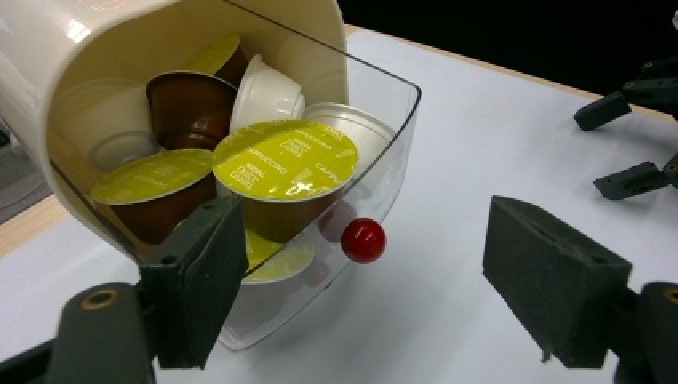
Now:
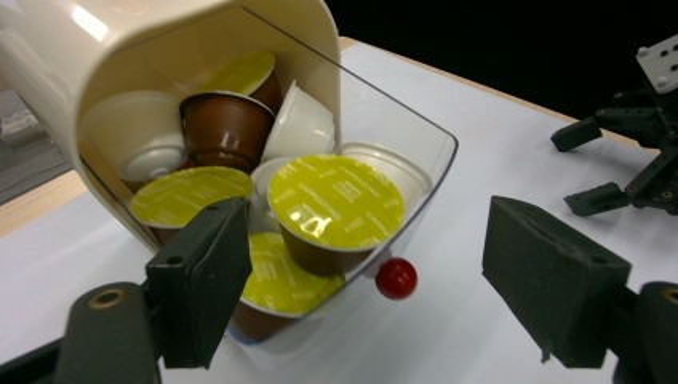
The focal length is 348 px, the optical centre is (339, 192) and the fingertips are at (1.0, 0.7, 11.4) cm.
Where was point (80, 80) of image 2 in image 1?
[49, 83]
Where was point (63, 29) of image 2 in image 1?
[41, 35]
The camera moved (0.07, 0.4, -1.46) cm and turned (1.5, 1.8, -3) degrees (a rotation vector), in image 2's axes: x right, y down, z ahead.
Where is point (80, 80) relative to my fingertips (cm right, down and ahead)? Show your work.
Same point in image 1: (49, 83)
Lens distortion: small
Corrected for the turn = (49, 83) rotated by (-1.5, -1.8, 3) degrees = (39, 75)
Shift in x = 39 - 80 = -41 px
Pixels from centre = 39 - 339 = -300 px
Depth = (focal length * move right - pixels from centre * move ahead) / shift = (348 * 0.07 - (-300) * (-1.46)) / (-41) = (24.36 - 438) / (-41) = -413.64 / (-41) = 10.1 cm
Right of the camera = (x - centre x) * depth / focal length = (80 - 339) * 10.1 / 348 = -7.5 cm
Down from the camera = (y - centre y) * depth / focal length = (80 - 192) * 10.1 / 348 = -3.3 cm
Offset = (right, down, depth) - fingertips = (-7.5, -3.3, 10.1) - (1.0, 0.7, 11.4) = (-8.5, -4.0, -1.3) cm
Would the fingertips close on that exact spot? no
